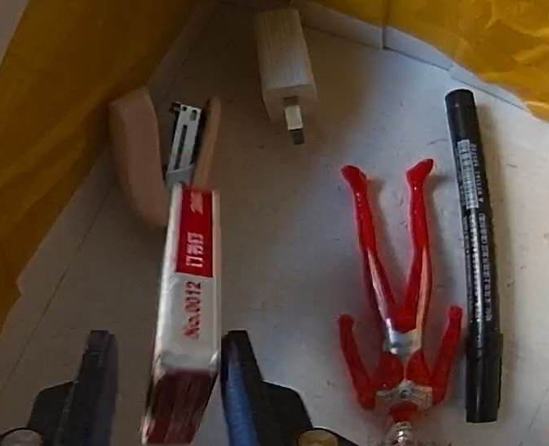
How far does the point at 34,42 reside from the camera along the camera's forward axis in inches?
6.05

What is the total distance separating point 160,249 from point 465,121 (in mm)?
144

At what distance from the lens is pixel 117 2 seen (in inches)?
7.15

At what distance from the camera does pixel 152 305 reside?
8.36 inches

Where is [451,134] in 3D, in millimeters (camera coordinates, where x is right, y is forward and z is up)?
(78, 206, 37)

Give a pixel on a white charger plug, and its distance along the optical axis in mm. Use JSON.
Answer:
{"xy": [284, 66], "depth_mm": 204}

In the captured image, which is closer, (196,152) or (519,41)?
(519,41)

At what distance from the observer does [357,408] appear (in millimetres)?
190

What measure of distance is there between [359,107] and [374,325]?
0.094 meters

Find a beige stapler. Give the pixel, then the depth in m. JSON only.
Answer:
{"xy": [145, 157], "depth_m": 0.198}

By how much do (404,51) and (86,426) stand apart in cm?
20.4

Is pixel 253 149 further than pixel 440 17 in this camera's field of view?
Yes

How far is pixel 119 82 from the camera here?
0.674 ft

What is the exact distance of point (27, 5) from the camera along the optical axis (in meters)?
0.144

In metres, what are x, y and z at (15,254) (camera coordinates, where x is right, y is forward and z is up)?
(-0.106, 0.188, -0.014)

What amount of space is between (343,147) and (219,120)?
0.191 feet

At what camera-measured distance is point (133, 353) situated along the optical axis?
0.208 meters

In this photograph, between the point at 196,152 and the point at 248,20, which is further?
the point at 248,20

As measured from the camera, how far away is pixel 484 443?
17.8cm

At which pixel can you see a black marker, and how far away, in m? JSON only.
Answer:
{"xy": [477, 255], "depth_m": 0.188}
